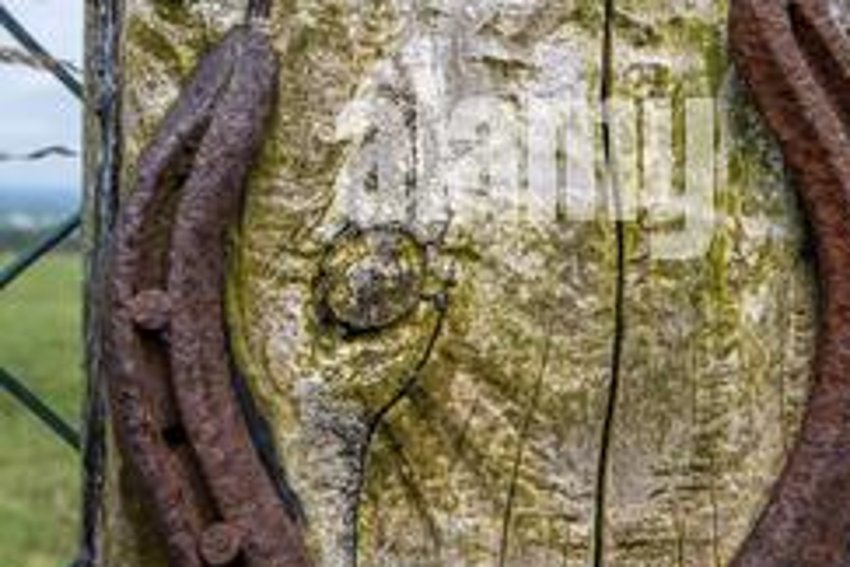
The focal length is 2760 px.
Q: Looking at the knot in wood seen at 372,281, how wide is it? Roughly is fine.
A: ~2 centimetres.
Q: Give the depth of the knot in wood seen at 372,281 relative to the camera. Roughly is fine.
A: ~45 centimetres.
